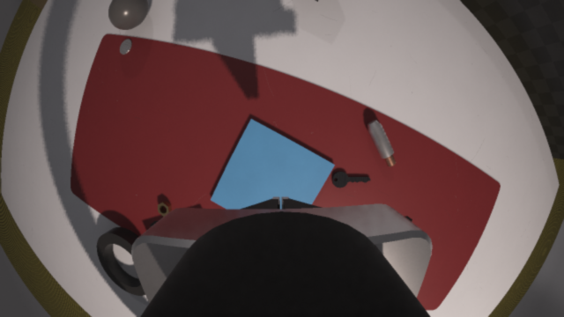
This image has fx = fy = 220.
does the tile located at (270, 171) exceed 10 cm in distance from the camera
Yep
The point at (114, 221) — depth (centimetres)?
24.4
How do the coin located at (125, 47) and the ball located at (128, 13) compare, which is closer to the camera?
ball
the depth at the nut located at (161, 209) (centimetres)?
23.6
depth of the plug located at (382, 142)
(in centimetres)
21.4
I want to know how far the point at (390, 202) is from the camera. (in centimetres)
23.9
